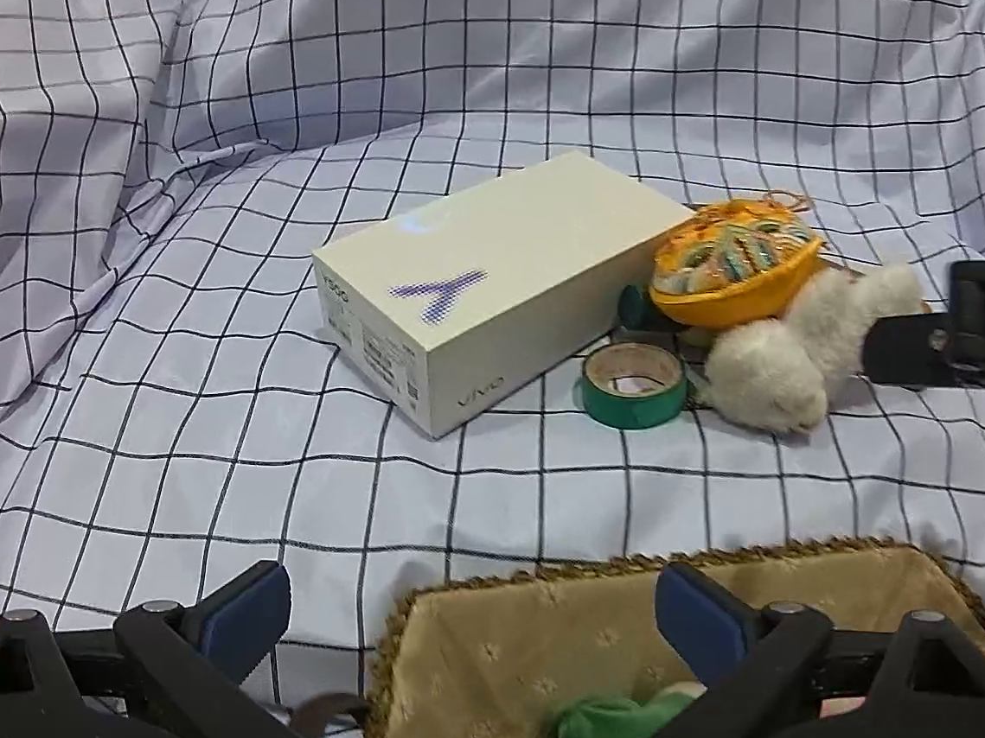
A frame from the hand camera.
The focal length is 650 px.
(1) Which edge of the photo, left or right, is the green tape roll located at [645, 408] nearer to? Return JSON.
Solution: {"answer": "right"}
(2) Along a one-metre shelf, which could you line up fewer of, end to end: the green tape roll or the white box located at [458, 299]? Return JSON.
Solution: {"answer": "the white box"}
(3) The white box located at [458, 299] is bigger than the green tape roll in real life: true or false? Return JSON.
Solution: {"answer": "true"}
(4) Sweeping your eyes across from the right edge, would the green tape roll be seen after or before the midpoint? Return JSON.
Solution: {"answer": "before"}
